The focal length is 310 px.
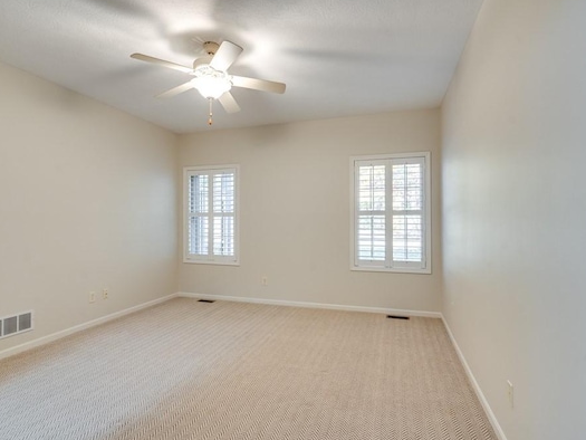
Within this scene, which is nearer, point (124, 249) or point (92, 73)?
point (92, 73)

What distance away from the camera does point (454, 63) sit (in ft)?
9.24

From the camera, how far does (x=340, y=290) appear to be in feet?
14.3

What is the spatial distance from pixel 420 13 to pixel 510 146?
121 cm

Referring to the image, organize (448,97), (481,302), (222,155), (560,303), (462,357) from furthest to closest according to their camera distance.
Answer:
1. (222,155)
2. (448,97)
3. (462,357)
4. (481,302)
5. (560,303)

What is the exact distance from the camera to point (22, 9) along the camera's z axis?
2.04m

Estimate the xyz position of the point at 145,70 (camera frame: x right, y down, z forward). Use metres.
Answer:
(-1.41, -1.43, 2.92)

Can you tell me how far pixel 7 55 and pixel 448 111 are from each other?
166 inches

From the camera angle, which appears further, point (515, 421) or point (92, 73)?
point (92, 73)

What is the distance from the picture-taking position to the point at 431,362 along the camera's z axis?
9.10 ft

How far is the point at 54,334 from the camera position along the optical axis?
318cm

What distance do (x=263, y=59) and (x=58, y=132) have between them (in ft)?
7.69

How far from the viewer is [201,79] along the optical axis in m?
2.35

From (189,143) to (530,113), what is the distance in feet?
15.5

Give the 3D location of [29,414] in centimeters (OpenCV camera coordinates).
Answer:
(-169, 125, 197)

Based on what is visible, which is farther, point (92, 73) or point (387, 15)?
point (92, 73)

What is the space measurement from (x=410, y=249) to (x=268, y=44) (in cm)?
301

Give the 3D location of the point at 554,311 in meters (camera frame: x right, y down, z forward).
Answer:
(0.96, 0.33, 1.16)

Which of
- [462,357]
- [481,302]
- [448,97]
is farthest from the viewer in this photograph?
[448,97]

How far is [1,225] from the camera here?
8.97 feet

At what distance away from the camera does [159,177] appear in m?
4.72

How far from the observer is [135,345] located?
3079mm

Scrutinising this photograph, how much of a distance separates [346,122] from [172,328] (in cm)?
349
